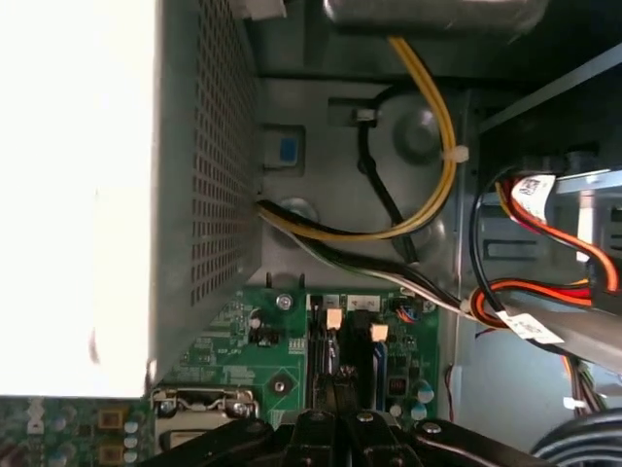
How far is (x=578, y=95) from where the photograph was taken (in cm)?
12.8

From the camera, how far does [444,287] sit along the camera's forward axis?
20.5cm

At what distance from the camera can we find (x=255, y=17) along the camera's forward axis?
0.376 ft

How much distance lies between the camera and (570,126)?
0.432ft

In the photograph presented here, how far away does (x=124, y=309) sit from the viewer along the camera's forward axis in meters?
0.050

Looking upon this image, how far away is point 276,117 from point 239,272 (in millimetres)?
104

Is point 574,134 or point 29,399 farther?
point 29,399

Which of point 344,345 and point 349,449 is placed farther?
point 344,345

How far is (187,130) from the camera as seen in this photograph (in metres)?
0.063

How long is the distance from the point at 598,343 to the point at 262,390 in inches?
5.68

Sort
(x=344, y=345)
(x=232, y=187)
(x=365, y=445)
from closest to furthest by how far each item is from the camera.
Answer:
(x=365, y=445)
(x=232, y=187)
(x=344, y=345)

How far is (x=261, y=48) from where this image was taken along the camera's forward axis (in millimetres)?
172

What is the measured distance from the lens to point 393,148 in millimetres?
204

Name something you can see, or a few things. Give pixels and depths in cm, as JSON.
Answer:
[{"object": "pale power supply", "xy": [88, 195], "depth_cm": 4.9}]

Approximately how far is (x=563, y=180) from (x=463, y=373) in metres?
0.122

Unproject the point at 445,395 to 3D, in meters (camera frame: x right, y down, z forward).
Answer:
(0.073, 0.084, 0.205)

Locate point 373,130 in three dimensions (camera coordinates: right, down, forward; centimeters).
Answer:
(3.4, -5.7, 20.3)

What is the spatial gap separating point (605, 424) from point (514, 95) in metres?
0.153
